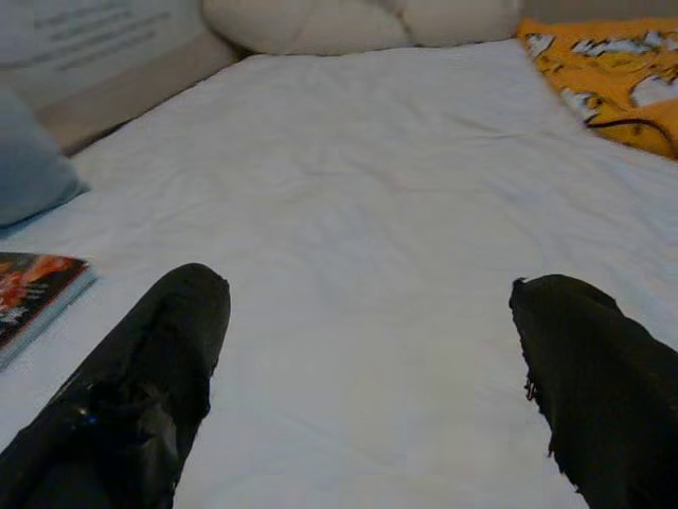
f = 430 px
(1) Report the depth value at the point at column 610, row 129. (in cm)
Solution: 53.9cm
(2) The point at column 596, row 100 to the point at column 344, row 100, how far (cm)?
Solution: 39.0cm
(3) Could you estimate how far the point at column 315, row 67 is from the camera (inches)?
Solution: 37.3in
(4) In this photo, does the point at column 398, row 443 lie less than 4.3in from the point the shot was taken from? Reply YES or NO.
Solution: NO
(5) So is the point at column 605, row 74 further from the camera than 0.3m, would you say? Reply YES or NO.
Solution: YES
